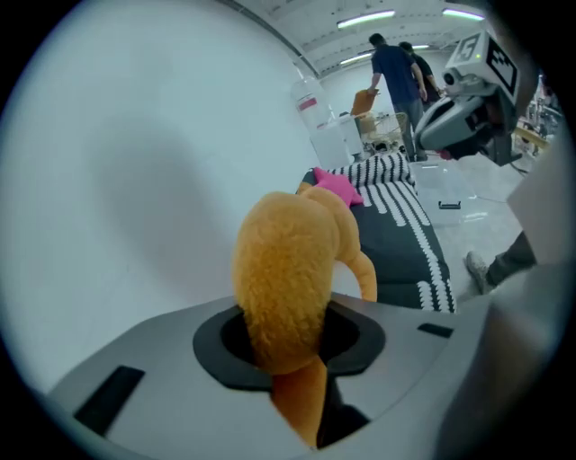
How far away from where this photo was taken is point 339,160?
117.1 centimetres

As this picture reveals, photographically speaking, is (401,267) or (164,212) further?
(401,267)

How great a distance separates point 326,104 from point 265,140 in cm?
87.4

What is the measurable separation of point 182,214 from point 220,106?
0.434 m

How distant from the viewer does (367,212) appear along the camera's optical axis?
0.706m

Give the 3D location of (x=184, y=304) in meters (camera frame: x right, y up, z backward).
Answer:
(-0.257, -0.197, -0.263)

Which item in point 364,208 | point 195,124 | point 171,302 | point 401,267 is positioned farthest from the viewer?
point 364,208

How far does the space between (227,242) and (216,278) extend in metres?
0.111

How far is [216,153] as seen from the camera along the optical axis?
0.377 meters

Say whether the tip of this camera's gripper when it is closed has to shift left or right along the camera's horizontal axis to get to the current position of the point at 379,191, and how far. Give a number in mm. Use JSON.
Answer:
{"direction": "right", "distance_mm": 582}

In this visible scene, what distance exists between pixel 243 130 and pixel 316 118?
34.90 inches

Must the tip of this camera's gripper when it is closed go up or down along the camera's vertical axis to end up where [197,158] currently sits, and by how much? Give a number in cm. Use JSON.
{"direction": "up", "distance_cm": 24.7}

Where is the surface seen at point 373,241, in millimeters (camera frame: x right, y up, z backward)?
(399, -74, -573)

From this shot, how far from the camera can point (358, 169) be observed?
2.802ft

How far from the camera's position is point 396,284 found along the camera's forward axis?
1.330 feet

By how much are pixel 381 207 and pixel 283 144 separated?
664 millimetres

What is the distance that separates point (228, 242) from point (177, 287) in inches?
7.41

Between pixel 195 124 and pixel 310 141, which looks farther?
pixel 310 141

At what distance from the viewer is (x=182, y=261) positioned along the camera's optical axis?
0.916ft

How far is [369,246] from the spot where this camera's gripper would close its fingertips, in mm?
587

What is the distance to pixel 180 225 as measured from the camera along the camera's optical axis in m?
0.286

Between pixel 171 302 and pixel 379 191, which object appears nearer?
pixel 171 302

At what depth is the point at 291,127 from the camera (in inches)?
32.38

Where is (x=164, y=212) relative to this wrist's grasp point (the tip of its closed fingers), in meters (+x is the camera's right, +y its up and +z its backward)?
(-0.300, 0.084, -0.145)

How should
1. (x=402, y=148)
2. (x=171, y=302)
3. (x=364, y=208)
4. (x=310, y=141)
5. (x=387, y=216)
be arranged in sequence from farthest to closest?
(x=402, y=148) → (x=310, y=141) → (x=364, y=208) → (x=387, y=216) → (x=171, y=302)

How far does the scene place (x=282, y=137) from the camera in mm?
710

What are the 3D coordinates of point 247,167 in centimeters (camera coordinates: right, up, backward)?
(-15.4, 22.0, -47.9)
